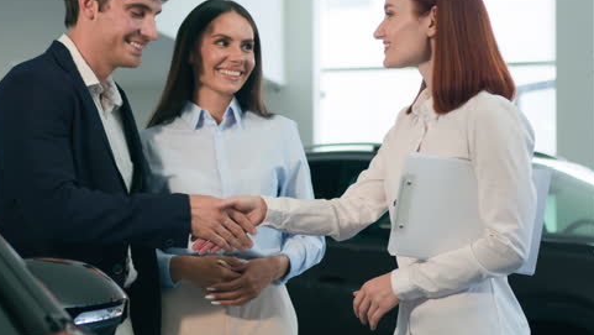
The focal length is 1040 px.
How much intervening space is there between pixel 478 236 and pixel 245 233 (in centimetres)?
44

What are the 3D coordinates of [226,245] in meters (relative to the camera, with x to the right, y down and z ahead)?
(-0.13, 0.14, 1.88)

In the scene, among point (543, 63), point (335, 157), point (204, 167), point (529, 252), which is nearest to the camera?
point (529, 252)

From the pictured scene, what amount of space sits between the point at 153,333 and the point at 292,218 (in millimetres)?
363

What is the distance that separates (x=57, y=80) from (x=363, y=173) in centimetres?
67

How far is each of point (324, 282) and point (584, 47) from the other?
336 inches

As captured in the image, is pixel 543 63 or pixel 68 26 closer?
pixel 68 26

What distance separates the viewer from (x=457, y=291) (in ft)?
5.83

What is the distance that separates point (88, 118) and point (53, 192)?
0.18 metres

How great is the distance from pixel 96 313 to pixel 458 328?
803mm

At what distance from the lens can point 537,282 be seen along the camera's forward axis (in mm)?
3757

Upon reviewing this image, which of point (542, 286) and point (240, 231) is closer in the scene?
point (240, 231)

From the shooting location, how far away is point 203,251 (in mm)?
2019

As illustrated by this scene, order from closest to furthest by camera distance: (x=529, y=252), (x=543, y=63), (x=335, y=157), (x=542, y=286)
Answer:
(x=529, y=252), (x=542, y=286), (x=335, y=157), (x=543, y=63)

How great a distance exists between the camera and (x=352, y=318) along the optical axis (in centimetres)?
408

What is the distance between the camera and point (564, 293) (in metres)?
3.70

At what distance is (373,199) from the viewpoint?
212cm

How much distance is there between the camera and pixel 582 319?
365 centimetres

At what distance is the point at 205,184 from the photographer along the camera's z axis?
89.9 inches

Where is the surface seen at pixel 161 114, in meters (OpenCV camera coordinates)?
(-0.31, -0.12, 2.35)

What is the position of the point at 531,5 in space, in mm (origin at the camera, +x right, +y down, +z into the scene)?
(2771, -1918, 12602)

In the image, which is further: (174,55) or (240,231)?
(174,55)

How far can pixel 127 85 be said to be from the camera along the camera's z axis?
12.6 meters
